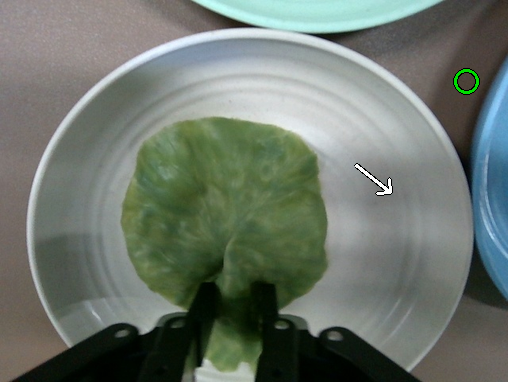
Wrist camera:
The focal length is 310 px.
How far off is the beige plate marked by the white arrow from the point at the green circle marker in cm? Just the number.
5.9

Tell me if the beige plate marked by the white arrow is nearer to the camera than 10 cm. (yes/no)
no

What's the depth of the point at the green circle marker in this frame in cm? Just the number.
13.6

